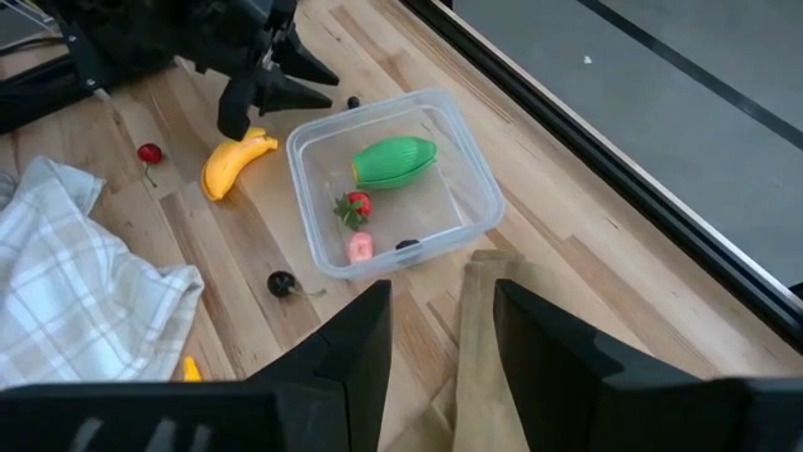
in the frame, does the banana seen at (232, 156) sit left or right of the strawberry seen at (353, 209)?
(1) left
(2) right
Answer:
1
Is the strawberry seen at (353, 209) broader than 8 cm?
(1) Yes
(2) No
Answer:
2
